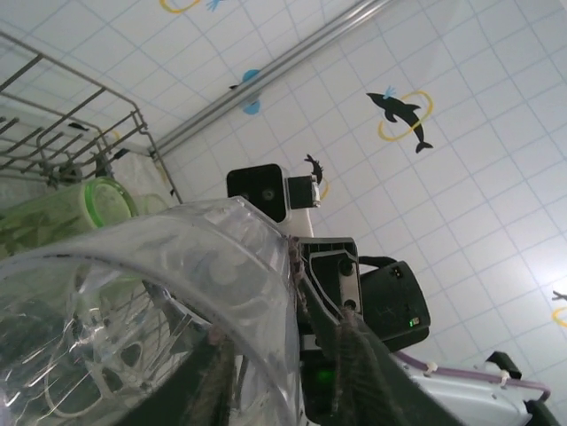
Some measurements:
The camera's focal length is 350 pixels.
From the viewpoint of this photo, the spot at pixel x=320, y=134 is 83.0 cm away.
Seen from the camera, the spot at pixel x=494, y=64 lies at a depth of 75.0 cm.
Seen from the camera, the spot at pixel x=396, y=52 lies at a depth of 78.9 cm.
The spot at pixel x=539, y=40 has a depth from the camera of 73.2 cm.
